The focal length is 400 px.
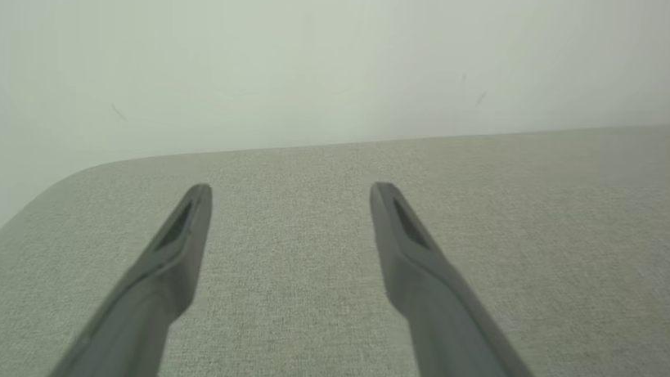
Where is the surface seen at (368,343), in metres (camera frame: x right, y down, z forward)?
(0.019, 0.091, 0.235)

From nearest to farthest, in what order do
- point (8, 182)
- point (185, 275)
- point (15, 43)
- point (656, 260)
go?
point (185, 275) → point (656, 260) → point (15, 43) → point (8, 182)

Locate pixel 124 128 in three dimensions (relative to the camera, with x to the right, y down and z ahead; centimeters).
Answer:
(-35.1, -10.1, 61.9)

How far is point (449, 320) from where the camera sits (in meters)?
0.072

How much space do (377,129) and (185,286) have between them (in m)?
0.603

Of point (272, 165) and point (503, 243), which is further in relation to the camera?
point (272, 165)

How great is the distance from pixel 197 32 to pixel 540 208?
1.645 ft

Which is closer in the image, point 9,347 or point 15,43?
point 9,347

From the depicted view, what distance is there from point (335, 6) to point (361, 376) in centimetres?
51.0

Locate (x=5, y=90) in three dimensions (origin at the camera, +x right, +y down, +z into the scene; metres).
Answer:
(-0.539, -0.162, 0.571)

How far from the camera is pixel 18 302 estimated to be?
26.8cm

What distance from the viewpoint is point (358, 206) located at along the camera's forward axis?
13.82 inches

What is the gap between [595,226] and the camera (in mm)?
320

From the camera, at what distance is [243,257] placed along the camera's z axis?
0.975 ft

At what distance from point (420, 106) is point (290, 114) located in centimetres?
20.9

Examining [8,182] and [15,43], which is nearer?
[15,43]

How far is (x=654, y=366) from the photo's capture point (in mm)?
226

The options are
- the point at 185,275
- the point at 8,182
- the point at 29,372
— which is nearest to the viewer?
the point at 185,275

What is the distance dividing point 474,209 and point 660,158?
228 millimetres

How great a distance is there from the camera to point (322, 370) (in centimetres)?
22.3

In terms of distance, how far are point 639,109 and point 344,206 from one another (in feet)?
2.019

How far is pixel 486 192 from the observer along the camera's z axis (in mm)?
365

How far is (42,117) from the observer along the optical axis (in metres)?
0.597
